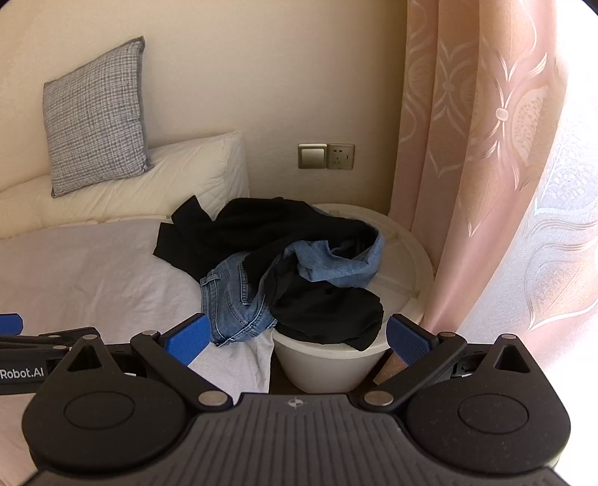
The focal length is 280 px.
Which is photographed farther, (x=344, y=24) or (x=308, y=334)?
(x=344, y=24)

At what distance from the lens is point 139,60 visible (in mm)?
515

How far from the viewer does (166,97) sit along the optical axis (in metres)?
0.648

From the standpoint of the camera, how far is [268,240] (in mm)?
586

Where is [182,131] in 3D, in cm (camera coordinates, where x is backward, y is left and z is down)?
(-72.5, 34.3, -37.1)

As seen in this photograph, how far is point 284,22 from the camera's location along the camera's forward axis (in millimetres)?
535

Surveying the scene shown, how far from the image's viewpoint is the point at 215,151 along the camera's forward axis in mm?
657

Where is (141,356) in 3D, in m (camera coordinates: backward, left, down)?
(-0.071, 0.047, 0.031)

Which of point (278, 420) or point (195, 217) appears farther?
point (195, 217)

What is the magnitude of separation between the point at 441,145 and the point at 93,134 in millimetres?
840

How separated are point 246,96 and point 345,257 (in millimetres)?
532

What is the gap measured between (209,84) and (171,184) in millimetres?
303

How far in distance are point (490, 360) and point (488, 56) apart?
0.385 m

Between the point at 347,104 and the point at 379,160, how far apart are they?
20.8 cm

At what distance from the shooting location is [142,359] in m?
0.071

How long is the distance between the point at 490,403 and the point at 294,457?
0.046 metres

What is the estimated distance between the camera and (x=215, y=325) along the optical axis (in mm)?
502

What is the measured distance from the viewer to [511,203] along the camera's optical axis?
36.9 cm

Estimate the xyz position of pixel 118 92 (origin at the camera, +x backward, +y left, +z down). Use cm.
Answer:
(-51.1, 45.8, -41.6)

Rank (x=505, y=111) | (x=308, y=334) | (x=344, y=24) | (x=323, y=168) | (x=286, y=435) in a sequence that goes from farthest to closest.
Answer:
(x=323, y=168)
(x=344, y=24)
(x=308, y=334)
(x=505, y=111)
(x=286, y=435)

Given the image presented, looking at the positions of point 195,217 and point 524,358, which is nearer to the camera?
point 524,358

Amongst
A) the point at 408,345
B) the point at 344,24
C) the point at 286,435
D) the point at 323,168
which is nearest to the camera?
the point at 286,435

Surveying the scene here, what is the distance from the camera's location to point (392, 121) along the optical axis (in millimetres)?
727
